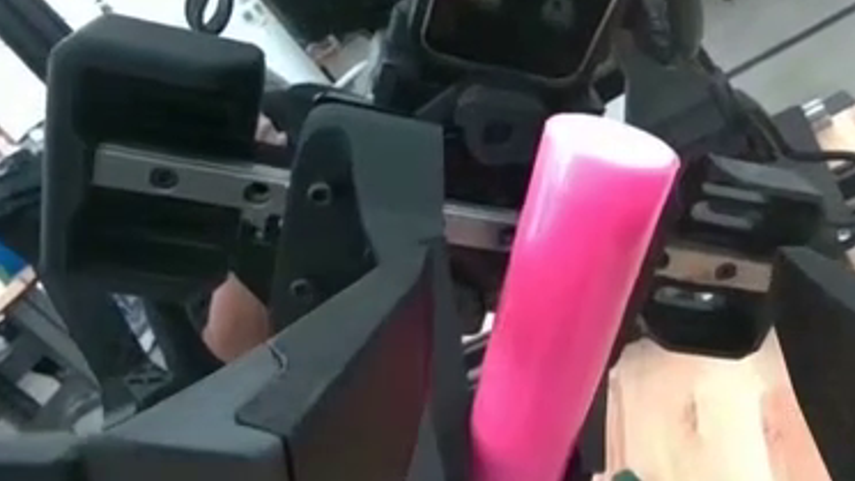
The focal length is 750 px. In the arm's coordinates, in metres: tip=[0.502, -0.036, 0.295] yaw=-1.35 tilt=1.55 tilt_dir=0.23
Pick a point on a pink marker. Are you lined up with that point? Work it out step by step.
Pink marker: at (603, 166)
Where the gripper would land if lowered vertically: (602, 271)
Gap right in the picture ≈ 0.009 m
Gap up in the picture ≈ -0.010 m, ignoring height (the point only appears above the landing spot because of the viewpoint)
Picture right, in the arm's axes = (cos(yaw), sin(yaw)) = (cos(-1.35), sin(-1.35)) = (0.219, -0.976)
Picture up, in the arm's axes = (-sin(yaw), cos(yaw)) = (0.976, 0.219)
Move = gap right × picture right + gap up × picture up = 0.009 × (0.219, -0.976) + (-0.010) × (0.976, 0.219) = (-0.008, -0.011) m
New position = tip + move = (0.502, -0.036) + (-0.008, -0.011) = (0.494, -0.047) m
Distance to move = √((-0.008)² + (-0.011)²) = 0.014 m
Lined up (within 0.02 m)? 0.014 < 0.02, so yes
